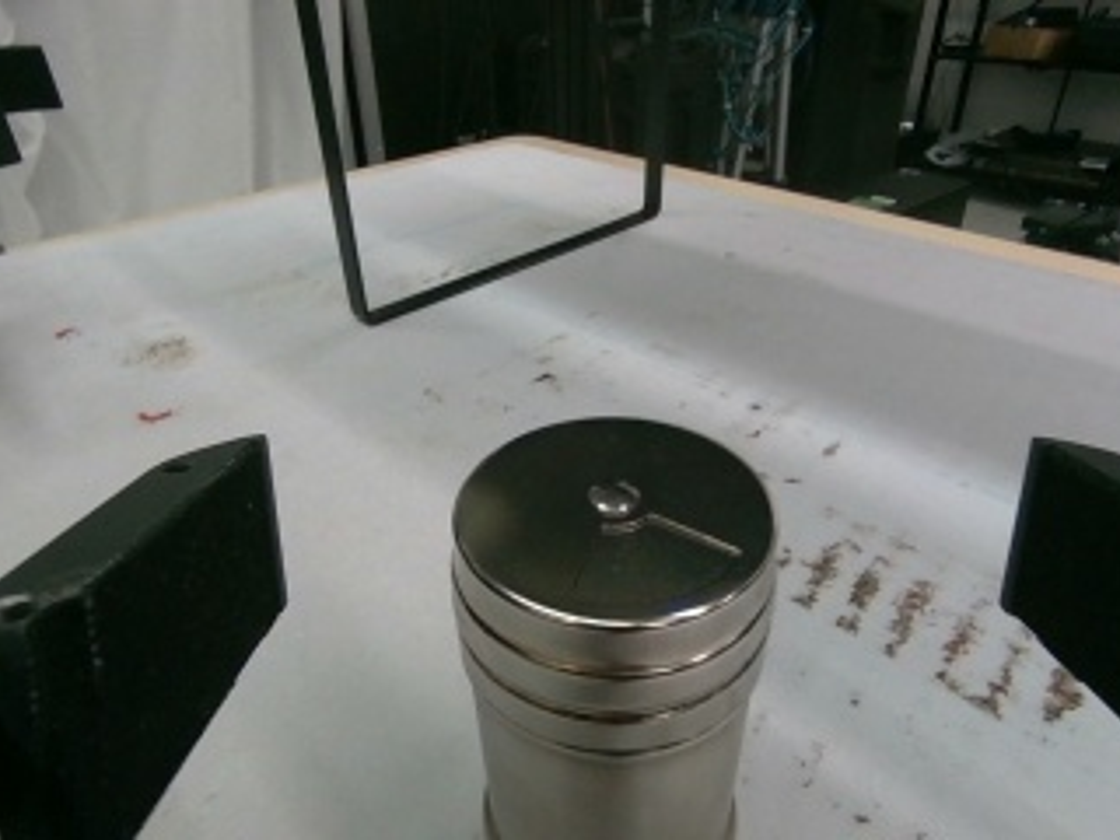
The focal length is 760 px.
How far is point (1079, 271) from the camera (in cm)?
36.4
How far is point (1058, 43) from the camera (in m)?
2.406
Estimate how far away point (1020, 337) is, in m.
0.306
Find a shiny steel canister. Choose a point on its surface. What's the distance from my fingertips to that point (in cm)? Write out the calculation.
Where the fingertips would meet: pixel (630, 462), depth ≈ 11.2 cm
Shiny steel canister: pixel (614, 575), depth ≈ 8.4 cm
Forward = object depth − fingertip depth = 8.4 − 11.2 = -2.8 cm
Right of the fingertips ≈ -0.4 cm
Down from the fingertips ≈ 1.1 cm
Distance = √(forward² + right² + down²) = √((-2.8)² + (-0.4)² + 1.1²) = 3.0 cm
